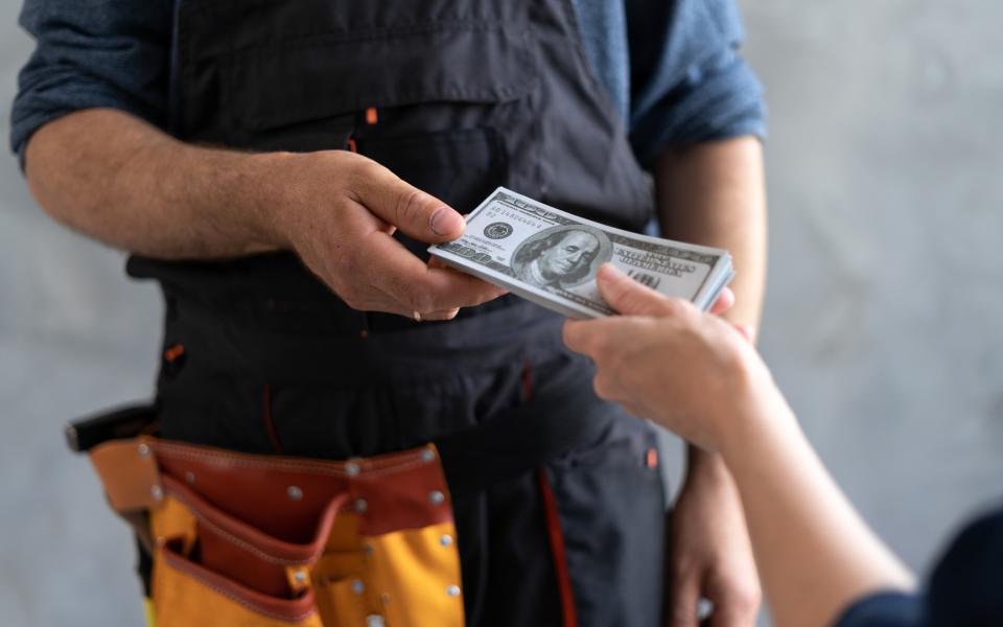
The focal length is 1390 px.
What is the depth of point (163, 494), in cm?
82.0
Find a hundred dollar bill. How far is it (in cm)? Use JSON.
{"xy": [575, 256], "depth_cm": 70.7}
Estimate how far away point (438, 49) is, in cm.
76.0
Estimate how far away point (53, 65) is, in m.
0.82
